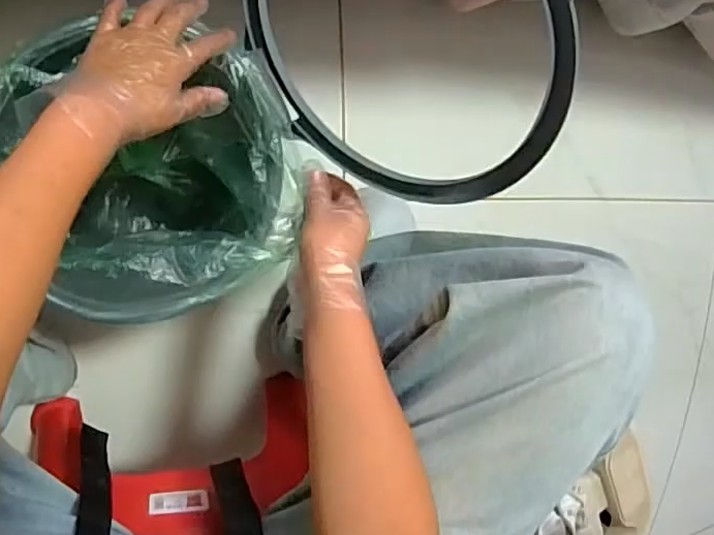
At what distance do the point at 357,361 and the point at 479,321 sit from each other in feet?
0.323

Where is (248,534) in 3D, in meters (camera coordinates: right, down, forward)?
(-0.080, 0.217, 0.478)

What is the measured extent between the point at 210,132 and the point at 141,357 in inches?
14.69

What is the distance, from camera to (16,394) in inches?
25.00

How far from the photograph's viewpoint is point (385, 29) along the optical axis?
0.802 m

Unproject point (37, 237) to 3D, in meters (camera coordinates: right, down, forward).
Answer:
(-0.175, -0.017, 0.318)

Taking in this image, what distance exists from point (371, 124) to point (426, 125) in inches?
2.93

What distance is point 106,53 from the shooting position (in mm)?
418

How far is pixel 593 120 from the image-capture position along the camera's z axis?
992 mm

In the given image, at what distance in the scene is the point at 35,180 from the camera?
1.074 ft

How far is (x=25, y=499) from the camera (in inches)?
17.23

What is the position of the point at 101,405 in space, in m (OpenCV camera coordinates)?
(-0.340, 0.191, 0.794)

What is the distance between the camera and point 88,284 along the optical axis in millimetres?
485

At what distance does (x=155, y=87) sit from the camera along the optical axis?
425 millimetres

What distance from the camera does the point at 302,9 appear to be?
0.783 m
